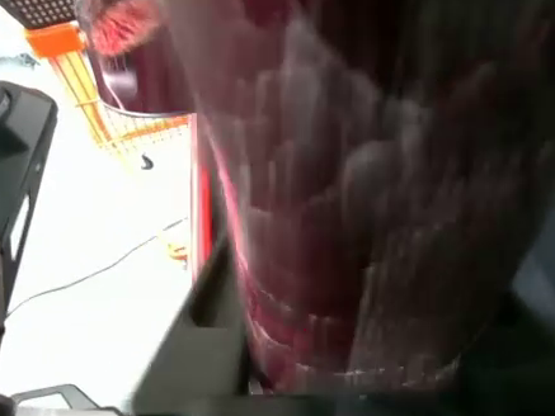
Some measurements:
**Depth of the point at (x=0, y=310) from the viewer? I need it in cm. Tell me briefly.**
36.3 cm or so.

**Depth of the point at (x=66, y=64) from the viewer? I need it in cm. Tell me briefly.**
77.9 cm or so.

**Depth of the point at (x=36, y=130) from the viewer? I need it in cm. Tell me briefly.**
45.5 cm or so.

